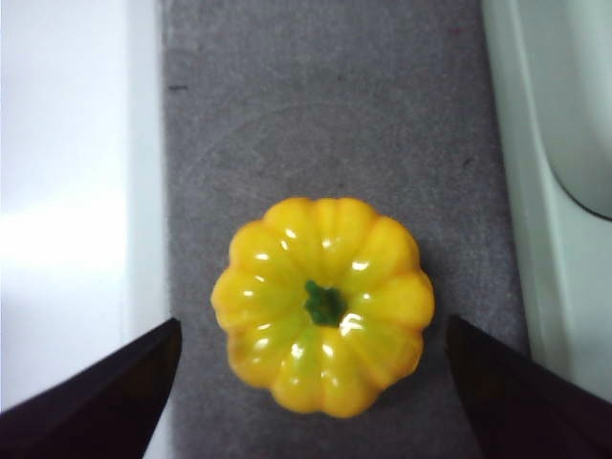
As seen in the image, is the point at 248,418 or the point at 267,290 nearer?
the point at 267,290

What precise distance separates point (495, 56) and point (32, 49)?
212mm

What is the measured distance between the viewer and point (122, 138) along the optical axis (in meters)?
0.202

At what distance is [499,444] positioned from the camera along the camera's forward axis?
0.095 metres

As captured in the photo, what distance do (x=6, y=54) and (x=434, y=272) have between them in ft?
0.752

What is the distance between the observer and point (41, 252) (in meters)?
0.194

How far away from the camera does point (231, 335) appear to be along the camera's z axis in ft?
0.443

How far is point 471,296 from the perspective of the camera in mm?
192

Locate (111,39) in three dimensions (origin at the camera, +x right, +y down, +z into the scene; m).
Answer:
(-0.098, -0.091, 0.209)

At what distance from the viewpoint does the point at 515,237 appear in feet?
0.553

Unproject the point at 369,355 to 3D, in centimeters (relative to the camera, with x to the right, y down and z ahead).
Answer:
(1.7, 3.8, 13.0)

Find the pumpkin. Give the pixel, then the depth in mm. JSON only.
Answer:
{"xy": [324, 304], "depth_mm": 132}

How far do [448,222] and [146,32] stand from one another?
0.170 meters

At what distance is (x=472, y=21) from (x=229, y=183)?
142 mm

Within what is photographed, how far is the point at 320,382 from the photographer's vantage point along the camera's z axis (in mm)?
127

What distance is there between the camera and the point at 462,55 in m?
0.209

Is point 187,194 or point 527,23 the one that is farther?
point 187,194

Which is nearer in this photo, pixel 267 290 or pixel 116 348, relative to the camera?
pixel 267 290
